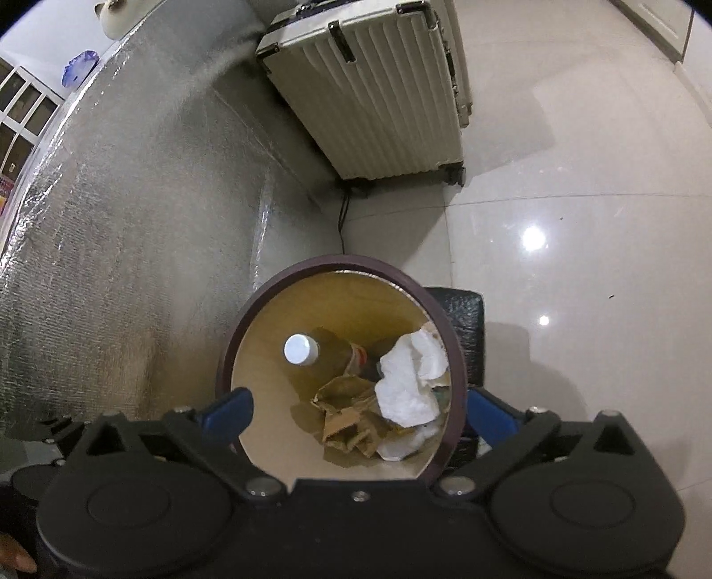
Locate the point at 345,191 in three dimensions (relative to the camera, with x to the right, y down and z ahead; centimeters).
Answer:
(-5.3, -34.6, 93.3)

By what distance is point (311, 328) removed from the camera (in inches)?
15.04

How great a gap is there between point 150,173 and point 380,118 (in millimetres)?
506

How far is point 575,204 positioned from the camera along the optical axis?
709mm

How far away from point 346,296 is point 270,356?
111 millimetres

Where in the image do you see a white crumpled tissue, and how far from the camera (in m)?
[407, 378], 0.372 m

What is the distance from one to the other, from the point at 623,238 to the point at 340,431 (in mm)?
811

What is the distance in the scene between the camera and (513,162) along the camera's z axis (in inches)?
31.35

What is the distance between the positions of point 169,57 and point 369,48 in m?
0.340

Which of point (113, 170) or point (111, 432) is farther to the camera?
point (113, 170)

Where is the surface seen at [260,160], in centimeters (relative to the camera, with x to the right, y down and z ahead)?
(-18.7, -27.0, 53.8)

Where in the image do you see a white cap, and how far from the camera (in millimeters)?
(301, 349), 331 millimeters

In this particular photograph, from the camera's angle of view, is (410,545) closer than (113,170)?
Yes

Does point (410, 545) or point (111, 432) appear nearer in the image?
point (410, 545)

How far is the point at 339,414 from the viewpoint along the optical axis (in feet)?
1.262

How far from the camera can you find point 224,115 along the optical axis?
0.434m

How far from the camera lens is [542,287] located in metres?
0.700

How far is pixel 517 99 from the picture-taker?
837mm

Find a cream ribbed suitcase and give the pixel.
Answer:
[373, 97]

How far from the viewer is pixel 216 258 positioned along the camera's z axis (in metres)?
0.432
